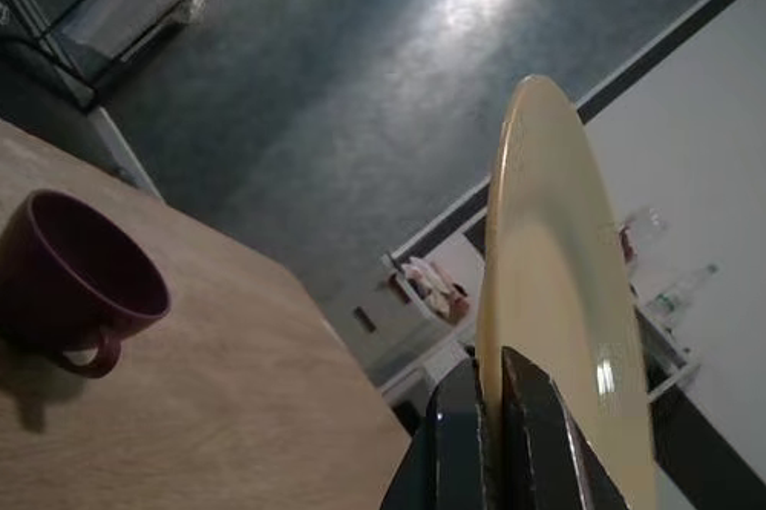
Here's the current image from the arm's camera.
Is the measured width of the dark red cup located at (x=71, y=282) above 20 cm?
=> No
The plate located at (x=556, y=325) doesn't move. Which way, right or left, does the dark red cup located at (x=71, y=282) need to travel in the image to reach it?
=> right
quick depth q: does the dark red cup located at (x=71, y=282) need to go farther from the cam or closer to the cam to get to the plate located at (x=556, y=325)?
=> closer
